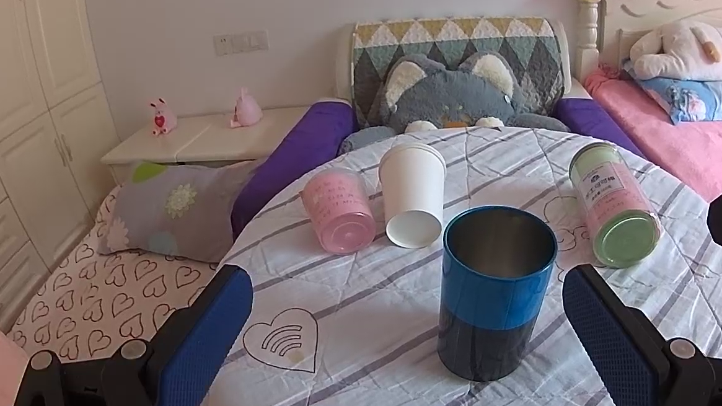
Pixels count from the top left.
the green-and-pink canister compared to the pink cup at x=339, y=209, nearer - the green-and-pink canister
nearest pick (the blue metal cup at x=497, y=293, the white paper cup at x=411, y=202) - the blue metal cup
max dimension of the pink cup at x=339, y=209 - 3.3 inches
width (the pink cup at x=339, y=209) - 2.3 inches
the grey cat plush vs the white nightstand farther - the white nightstand
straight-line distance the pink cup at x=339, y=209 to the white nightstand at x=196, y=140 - 47.1 inches
